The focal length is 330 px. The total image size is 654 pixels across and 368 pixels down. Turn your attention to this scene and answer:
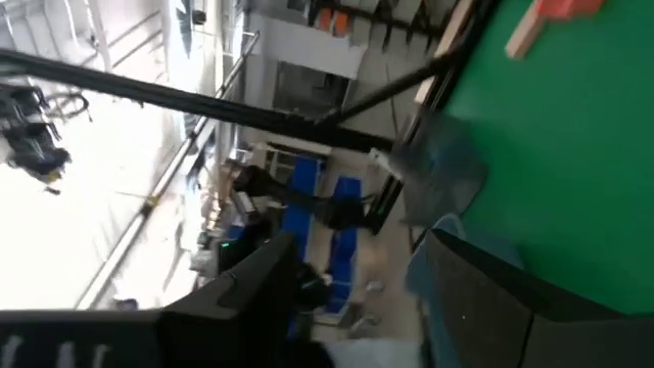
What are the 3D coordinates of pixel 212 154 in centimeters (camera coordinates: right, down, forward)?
(-155.3, -41.9, 442.8)

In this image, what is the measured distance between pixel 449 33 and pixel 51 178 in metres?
3.054

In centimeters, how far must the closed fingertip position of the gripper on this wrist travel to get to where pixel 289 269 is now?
2.9

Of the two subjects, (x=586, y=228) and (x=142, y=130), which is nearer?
(x=586, y=228)

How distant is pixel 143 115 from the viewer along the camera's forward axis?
11.939 ft

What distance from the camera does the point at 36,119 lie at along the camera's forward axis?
2.270 metres

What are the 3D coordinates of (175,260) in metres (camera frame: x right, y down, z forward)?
(-1.847, 0.890, 3.989)

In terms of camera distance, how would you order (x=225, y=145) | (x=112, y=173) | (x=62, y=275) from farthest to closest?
1. (x=225, y=145)
2. (x=112, y=173)
3. (x=62, y=275)

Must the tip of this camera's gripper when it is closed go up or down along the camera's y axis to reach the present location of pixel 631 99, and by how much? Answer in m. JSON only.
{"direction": "up", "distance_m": 0.089}

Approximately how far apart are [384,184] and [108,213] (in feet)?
10.909

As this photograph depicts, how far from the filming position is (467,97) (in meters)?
0.536

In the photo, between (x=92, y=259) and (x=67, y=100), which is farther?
(x=92, y=259)

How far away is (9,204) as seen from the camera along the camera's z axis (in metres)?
2.401

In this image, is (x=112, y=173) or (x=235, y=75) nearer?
(x=112, y=173)

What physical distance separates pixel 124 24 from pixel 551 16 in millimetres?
4040

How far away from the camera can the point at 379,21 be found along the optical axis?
225.7 cm

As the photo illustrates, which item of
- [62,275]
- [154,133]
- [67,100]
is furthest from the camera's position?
[154,133]

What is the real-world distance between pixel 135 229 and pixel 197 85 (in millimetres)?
2336

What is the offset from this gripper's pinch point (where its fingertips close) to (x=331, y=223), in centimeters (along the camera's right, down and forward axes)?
(-0.2, 7.5, 73.0)

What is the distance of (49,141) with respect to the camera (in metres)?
2.410

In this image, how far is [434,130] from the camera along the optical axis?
1.560 ft

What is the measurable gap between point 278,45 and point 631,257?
487.0 centimetres

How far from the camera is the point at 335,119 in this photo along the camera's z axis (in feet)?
2.149

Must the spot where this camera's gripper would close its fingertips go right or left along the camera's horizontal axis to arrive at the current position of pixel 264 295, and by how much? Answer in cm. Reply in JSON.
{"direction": "left", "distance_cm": 2.4}

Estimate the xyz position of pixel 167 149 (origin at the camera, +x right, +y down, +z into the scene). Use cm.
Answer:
(-193.1, -43.7, 396.0)

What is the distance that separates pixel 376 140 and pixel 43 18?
10.228 feet

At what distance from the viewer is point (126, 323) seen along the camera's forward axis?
3.5 centimetres
